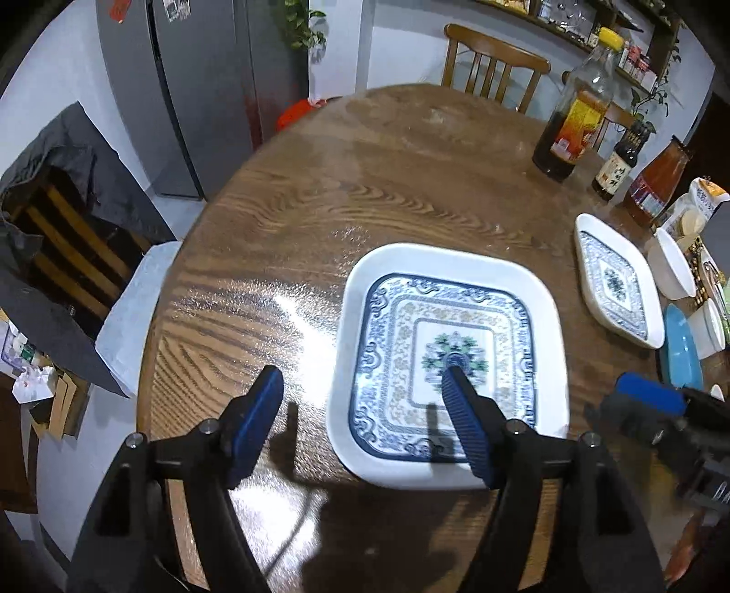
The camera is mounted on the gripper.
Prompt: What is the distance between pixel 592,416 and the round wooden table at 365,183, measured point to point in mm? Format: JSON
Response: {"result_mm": 281}

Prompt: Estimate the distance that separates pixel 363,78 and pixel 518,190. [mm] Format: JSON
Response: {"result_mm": 1219}

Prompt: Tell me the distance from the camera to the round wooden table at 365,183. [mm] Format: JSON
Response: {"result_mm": 242}

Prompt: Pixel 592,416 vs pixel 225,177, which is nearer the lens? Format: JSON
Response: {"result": "pixel 592,416"}

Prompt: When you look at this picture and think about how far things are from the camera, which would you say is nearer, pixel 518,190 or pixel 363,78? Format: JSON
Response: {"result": "pixel 518,190"}

